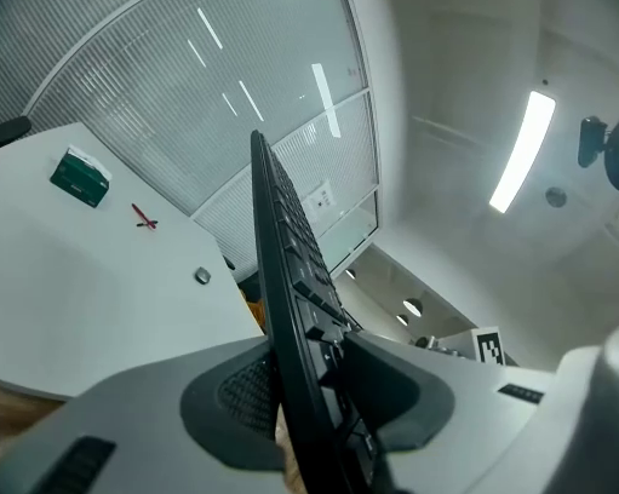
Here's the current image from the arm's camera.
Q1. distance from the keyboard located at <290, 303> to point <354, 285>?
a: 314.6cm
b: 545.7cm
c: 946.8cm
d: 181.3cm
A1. b

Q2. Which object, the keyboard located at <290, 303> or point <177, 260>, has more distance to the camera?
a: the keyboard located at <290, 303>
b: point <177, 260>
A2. b

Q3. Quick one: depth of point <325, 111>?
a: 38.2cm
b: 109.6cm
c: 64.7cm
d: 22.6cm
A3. b

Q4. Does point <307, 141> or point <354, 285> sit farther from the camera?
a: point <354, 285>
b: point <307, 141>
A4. a

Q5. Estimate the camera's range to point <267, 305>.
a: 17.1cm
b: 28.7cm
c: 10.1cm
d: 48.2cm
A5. c

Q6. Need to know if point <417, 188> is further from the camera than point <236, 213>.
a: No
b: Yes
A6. b

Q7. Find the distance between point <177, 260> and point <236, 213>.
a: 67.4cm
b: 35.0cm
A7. a

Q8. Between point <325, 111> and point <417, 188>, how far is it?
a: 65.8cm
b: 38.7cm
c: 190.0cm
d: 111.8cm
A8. c

